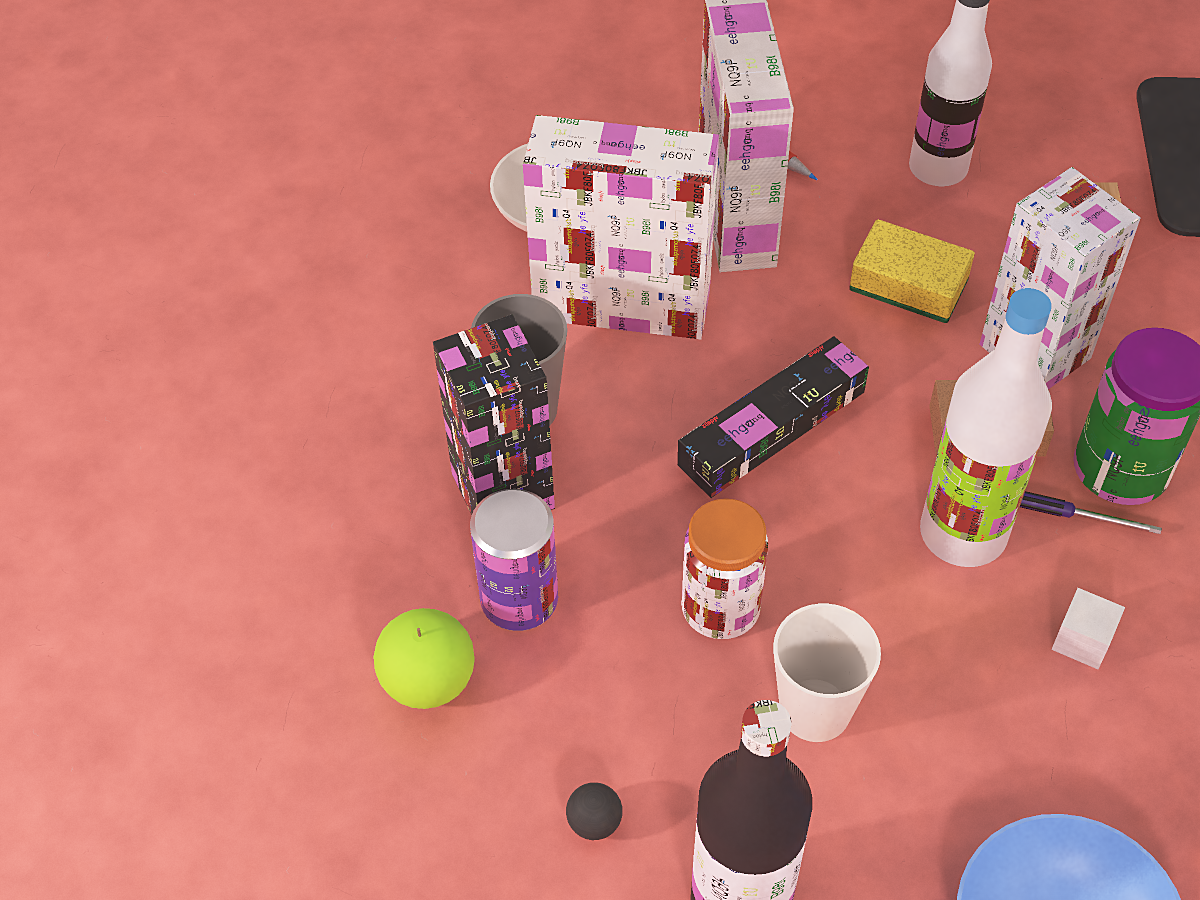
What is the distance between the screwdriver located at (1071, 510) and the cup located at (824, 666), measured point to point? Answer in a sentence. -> Taking depth into account, the screwdriver located at (1071, 510) and the cup located at (824, 666) are 0.27 meters apart.
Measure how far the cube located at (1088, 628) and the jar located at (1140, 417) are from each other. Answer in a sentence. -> The cube located at (1088, 628) and the jar located at (1140, 417) sit about 0.18 meters from each other.
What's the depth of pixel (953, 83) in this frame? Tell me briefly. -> The z-distance from the camera to pixel (953, 83) is 1.62 meters.
